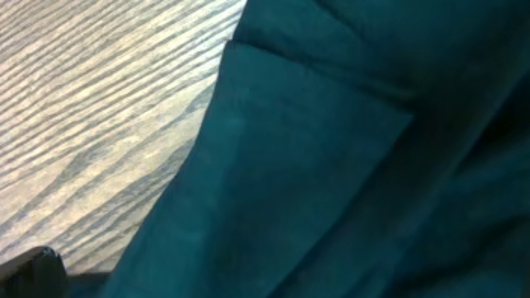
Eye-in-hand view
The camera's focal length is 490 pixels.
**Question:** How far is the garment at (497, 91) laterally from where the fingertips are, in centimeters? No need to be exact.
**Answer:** 7 cm right, roughly.

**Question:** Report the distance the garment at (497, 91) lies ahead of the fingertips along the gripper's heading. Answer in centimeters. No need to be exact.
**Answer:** Close to 8 cm.

